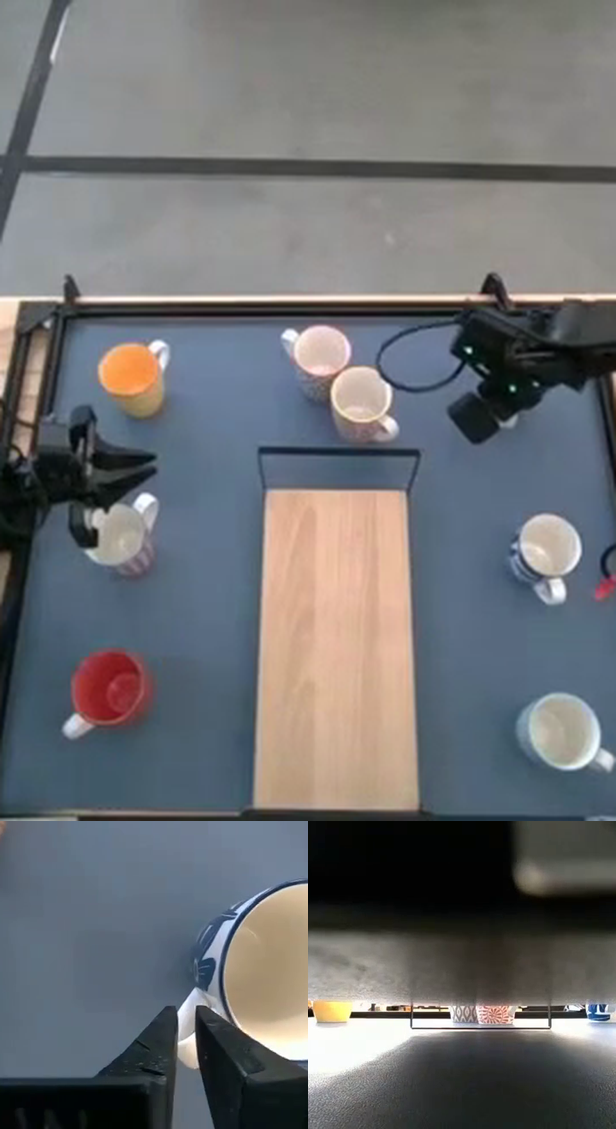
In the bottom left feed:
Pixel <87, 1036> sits 23.3 cm from the camera.
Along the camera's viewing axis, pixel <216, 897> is 22.9 cm out.
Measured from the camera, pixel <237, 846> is 22.5 cm away.
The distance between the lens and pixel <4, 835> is 21.1 cm.
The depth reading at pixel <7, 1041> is 22.7 cm.
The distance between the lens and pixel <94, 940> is 22.5 cm.
